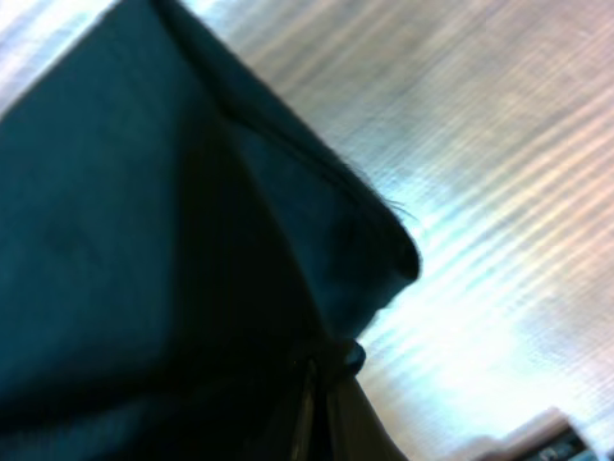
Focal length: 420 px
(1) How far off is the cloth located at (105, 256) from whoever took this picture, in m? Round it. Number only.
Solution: 0.18
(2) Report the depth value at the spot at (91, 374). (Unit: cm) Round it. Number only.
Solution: 20
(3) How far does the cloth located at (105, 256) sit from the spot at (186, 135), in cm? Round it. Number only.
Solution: 6
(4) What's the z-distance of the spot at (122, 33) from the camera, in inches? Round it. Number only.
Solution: 6
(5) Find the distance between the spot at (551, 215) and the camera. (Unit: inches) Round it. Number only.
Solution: 8
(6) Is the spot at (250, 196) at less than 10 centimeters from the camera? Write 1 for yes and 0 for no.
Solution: 0
